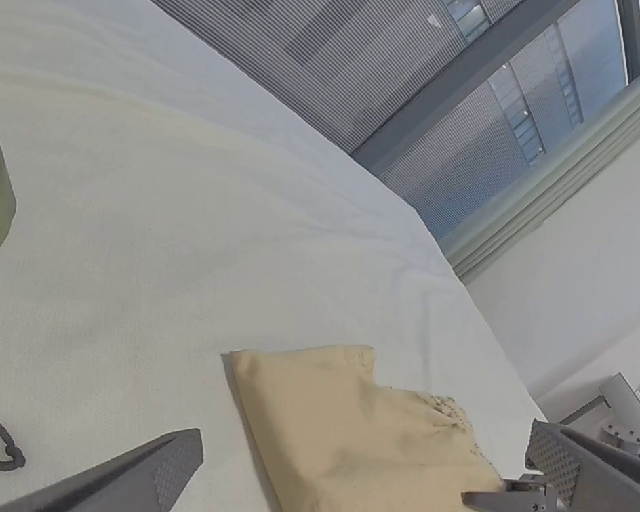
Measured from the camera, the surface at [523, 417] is 74 centimeters away.
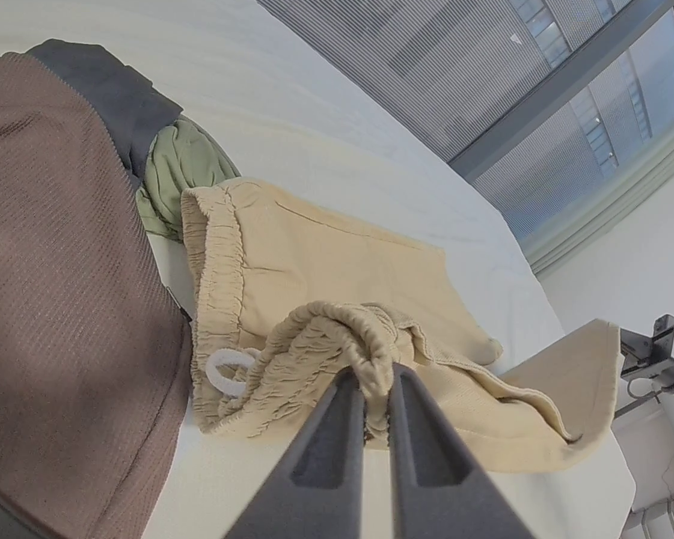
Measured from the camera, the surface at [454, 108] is 125 centimeters away.
